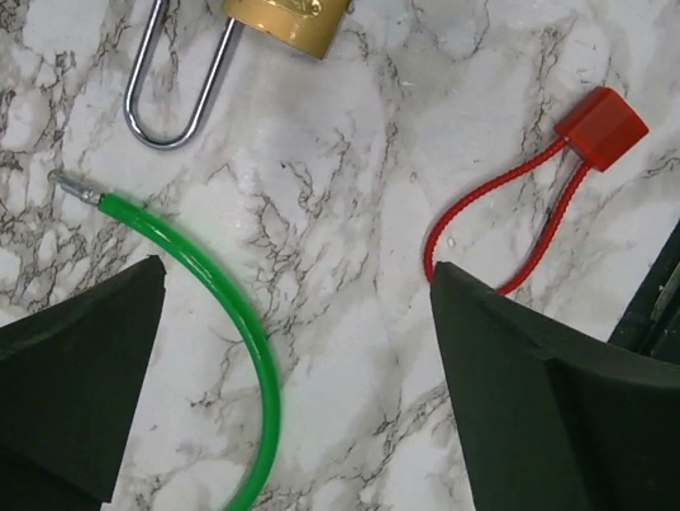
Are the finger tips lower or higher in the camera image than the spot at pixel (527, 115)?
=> lower
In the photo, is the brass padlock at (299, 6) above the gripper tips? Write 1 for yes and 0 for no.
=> 1
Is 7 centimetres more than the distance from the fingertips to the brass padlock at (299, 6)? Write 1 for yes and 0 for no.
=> 0
